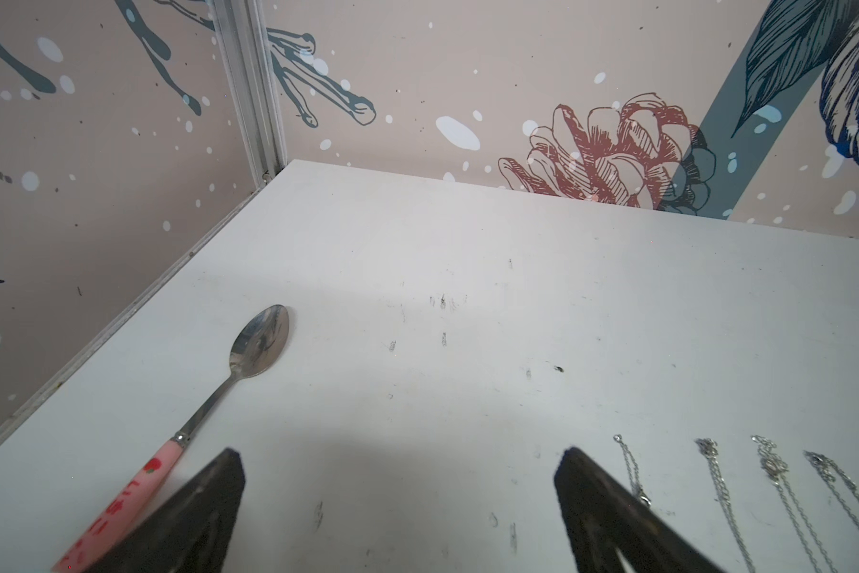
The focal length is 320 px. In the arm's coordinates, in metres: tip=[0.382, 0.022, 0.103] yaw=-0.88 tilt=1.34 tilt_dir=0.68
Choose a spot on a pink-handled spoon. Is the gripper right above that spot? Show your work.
Pink-handled spoon: pixel (220, 391)
Where the gripper would land: (388, 549)
Gap right in the picture ~ -0.108 m
Gap up in the picture ~ 0.073 m
Picture right, in the arm's axes = (cos(yaw), sin(yaw)) = (cos(-0.88), sin(-0.88)) = (0.637, -0.771)
Picture up, in the arm's axes = (-sin(yaw), cos(yaw)) = (0.771, 0.637)
Move = gap right * picture right + gap up * picture up = -0.108 * (0.637, -0.771) + 0.073 * (0.771, 0.637) = (-0.013, 0.130) m
Goal = tip + move = (0.382, 0.022) + (-0.013, 0.130) = (0.369, 0.152) m
Length of the move = sqrt((-0.013)**2 + 0.130**2) = 0.131 m
Lined up (within 0.02 m)? 0.131 >= 0.02, so no
